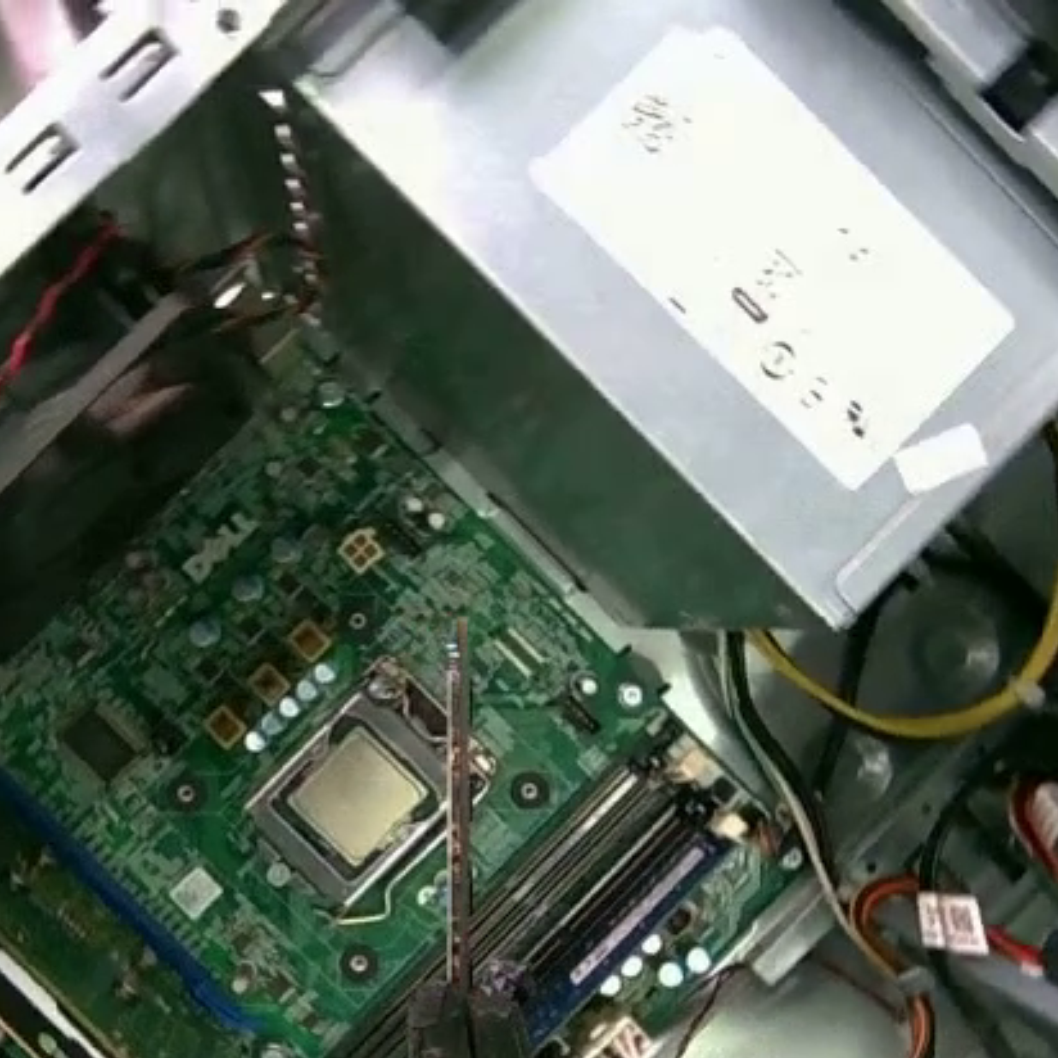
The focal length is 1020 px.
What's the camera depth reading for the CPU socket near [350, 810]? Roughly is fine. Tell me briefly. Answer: About 31 centimetres from the camera.
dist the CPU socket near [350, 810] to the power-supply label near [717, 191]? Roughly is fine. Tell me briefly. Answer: It comes to 20 centimetres.
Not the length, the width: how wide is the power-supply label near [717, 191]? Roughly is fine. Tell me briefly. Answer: Somewhere near 4 centimetres.
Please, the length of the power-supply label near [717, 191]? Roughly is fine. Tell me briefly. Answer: 8 centimetres end to end.
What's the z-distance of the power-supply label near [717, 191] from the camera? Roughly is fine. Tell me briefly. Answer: Looks like 18 centimetres.
